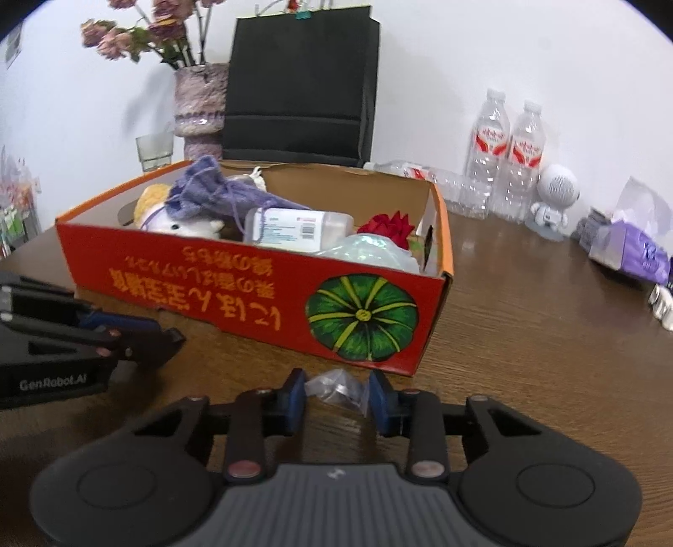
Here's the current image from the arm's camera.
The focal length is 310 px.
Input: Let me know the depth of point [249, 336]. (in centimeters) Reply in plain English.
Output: The camera is separated from point [249, 336] by 19.7 centimeters.
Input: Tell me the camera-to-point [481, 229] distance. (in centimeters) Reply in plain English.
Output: Point [481, 229] is at a depth of 42.6 centimeters.
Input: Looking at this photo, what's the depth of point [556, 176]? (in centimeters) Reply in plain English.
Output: Along the camera's viewing axis, point [556, 176] is 40.8 centimeters out.
